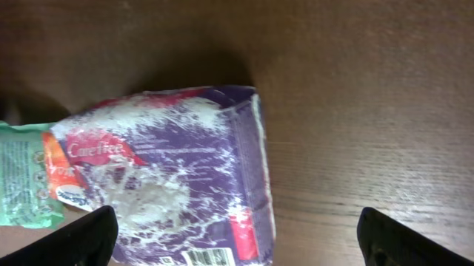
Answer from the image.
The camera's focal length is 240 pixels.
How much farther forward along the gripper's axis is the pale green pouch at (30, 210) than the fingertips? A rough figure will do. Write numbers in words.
Ten centimetres.
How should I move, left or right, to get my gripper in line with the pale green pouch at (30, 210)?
Left.
